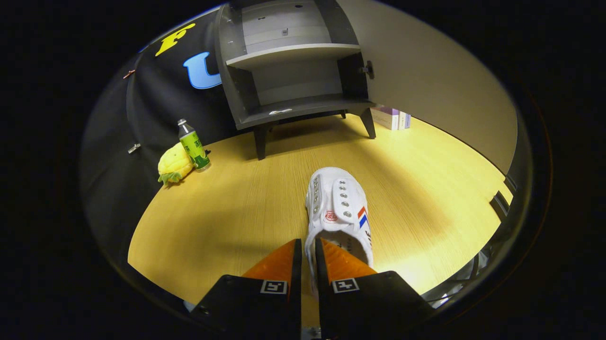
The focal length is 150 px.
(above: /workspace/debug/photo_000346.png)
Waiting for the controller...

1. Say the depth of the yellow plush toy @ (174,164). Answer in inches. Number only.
13.8
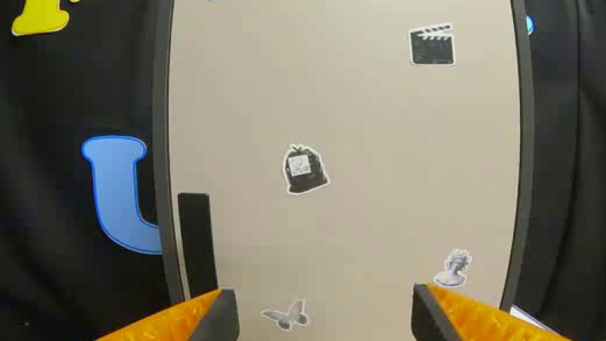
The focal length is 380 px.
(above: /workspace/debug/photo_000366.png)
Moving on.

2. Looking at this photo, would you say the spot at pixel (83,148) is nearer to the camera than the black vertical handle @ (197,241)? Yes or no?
no
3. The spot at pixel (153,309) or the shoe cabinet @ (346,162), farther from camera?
spot at pixel (153,309)
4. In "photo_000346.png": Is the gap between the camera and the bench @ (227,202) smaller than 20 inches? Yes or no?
yes
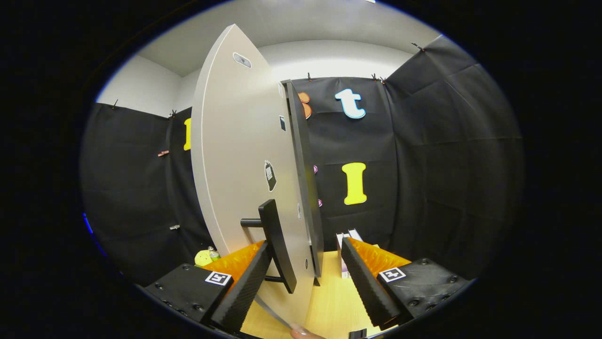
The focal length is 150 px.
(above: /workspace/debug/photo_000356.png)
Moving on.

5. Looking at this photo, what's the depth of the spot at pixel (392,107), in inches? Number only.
31.1
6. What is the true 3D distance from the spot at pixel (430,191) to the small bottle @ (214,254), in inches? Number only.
47.8
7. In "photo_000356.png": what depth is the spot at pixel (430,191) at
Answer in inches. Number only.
24.8
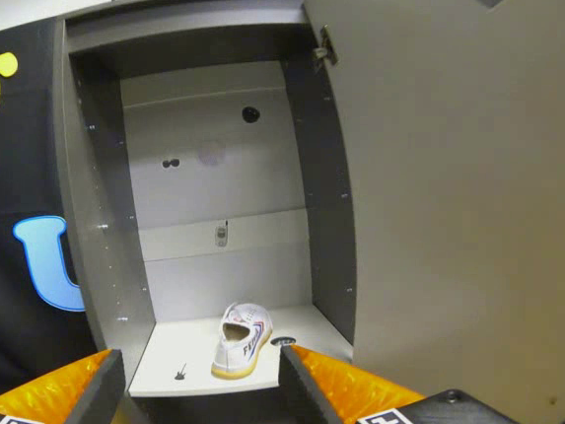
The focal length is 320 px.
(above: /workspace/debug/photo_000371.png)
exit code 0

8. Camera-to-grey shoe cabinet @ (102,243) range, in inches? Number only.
16.5
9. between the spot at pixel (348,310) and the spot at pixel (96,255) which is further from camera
spot at pixel (348,310)
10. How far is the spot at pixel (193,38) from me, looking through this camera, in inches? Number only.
16.4
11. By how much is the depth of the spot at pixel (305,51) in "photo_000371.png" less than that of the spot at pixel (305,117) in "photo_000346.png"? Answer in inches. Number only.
3.9
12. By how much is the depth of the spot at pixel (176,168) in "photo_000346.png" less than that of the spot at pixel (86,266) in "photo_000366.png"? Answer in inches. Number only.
16.5
